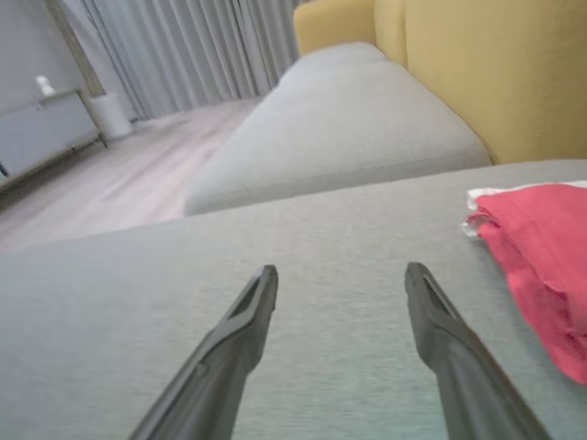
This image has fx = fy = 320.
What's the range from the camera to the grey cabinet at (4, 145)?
The camera is 210.0 cm from the grey cabinet at (4, 145).
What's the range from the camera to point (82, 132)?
The camera is 269.9 cm from point (82, 132).
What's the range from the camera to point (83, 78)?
The camera is 313.2 cm from point (83, 78).
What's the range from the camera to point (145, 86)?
The camera is 368.3 cm from point (145, 86).
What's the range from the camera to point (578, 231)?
The camera is 15.4 cm from point (578, 231).
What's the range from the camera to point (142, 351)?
The camera is 21.6 cm from point (142, 351).
